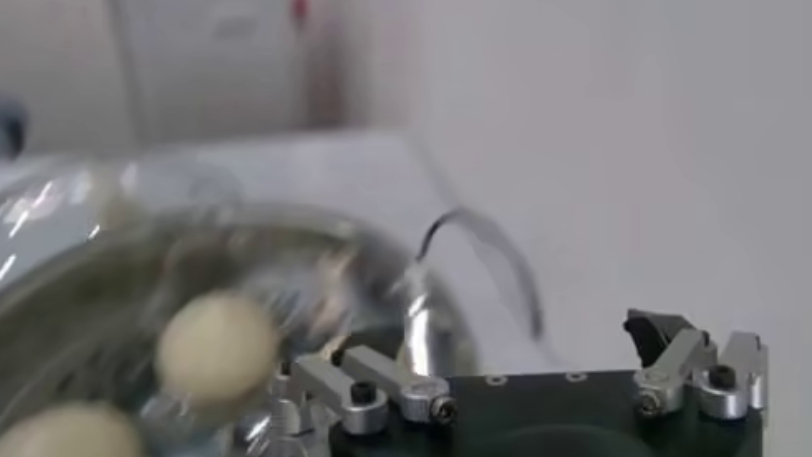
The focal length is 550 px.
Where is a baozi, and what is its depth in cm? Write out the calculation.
Pixel: (219, 346)
Endpoints: (195, 301), (237, 398)
Apparent span = sqrt((237 - 195)**2 + (398 - 301)**2) = 106 px
True span ~ 7.7 cm
Depth = focal length * true span / apparent span = 550 * 7.7 / 106 = 40.0 cm
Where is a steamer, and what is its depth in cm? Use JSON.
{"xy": [120, 242], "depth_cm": 38.4}
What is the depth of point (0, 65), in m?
1.143
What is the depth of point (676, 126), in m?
0.397
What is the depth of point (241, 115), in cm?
111.0
